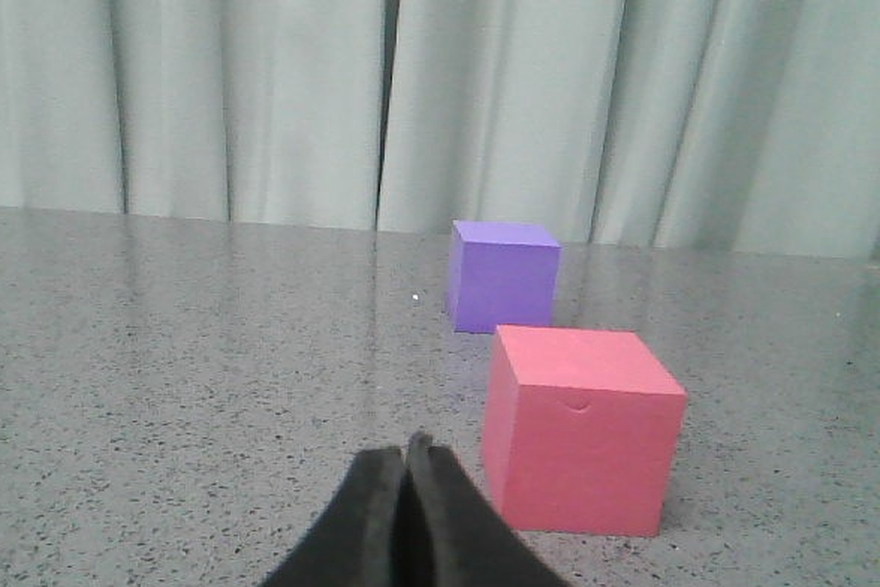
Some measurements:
The side-to-side move that centers the gripper on the pink-red cube at [585, 408] is 7 cm to the right.
The side-to-side move that centers the gripper on the purple cube at [502, 268] is 7 cm to the right.
The distance from the camera to the pink-red cube at [585, 408] is 26 cm.
Ignoring sideways offset, the purple cube at [502, 268] is ahead of the fingertips along the approach axis by 35 cm.
